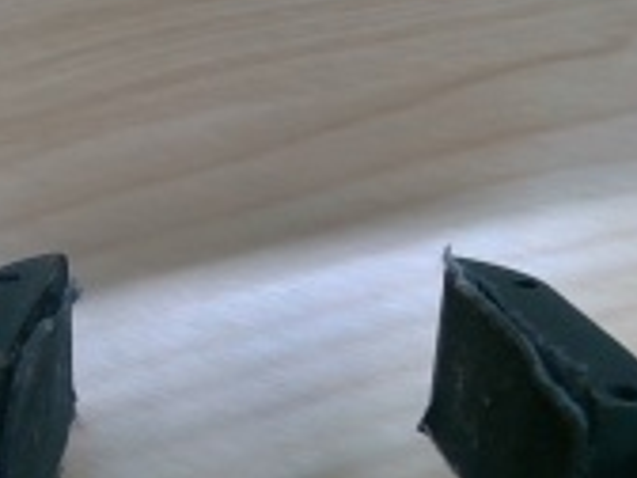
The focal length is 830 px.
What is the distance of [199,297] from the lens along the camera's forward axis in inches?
5.04

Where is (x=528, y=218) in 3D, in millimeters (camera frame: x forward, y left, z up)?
(153, -36, 3)

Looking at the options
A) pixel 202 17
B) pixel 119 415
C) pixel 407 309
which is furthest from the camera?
pixel 202 17

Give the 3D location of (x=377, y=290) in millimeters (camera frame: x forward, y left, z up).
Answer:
(137, -9, -8)

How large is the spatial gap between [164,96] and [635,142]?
0.089 metres

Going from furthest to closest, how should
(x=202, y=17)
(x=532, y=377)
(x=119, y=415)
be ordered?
(x=202, y=17)
(x=119, y=415)
(x=532, y=377)

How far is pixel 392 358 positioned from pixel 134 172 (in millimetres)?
52

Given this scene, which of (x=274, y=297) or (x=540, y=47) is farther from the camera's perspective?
(x=540, y=47)

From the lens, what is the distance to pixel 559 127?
166 mm

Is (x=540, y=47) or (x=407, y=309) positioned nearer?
(x=407, y=309)

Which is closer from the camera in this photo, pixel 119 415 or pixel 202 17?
pixel 119 415

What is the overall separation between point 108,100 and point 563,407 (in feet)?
0.317

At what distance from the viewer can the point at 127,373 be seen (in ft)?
0.389

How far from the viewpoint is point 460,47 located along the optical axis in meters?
0.170

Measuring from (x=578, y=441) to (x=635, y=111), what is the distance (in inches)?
4.46

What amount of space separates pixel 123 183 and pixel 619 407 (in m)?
0.088

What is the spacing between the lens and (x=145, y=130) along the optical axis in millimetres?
141

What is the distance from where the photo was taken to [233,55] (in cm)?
15.5

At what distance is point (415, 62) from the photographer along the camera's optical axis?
6.51 inches

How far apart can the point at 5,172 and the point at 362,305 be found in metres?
0.062

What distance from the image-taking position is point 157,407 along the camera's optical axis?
0.117 meters

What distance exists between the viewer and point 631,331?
0.145 metres

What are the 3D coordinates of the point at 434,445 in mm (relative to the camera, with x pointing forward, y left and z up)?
(126, -17, -31)
